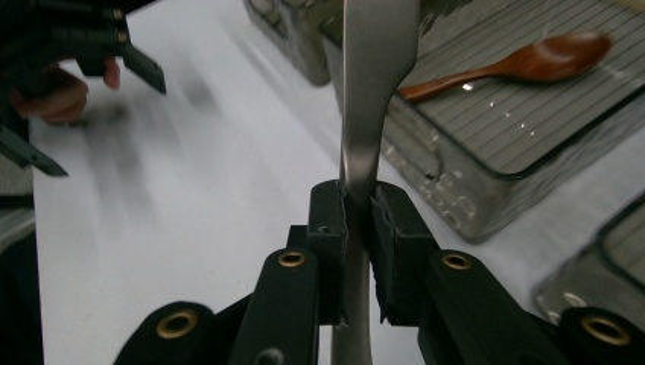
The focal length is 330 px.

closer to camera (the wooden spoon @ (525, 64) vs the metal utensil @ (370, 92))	the metal utensil
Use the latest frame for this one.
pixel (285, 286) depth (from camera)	60 millimeters
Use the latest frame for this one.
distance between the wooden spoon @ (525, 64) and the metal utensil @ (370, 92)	210 millimeters
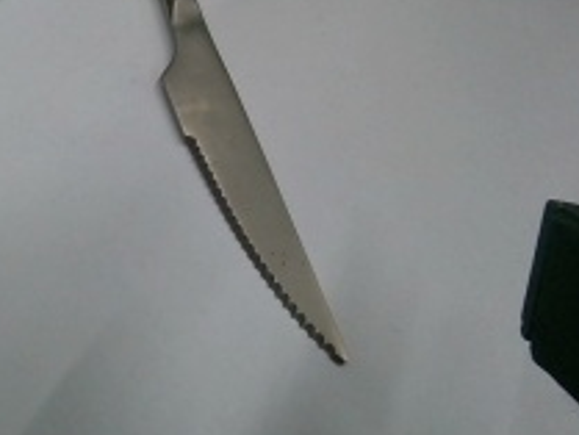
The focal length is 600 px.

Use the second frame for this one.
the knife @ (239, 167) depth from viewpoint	166 millimeters
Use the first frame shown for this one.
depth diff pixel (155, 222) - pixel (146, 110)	-74 millimeters
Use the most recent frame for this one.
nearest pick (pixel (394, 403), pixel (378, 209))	pixel (394, 403)
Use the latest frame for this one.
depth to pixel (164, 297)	140 millimeters
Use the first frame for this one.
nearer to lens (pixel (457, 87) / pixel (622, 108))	pixel (622, 108)
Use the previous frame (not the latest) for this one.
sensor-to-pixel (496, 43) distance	275 millimeters
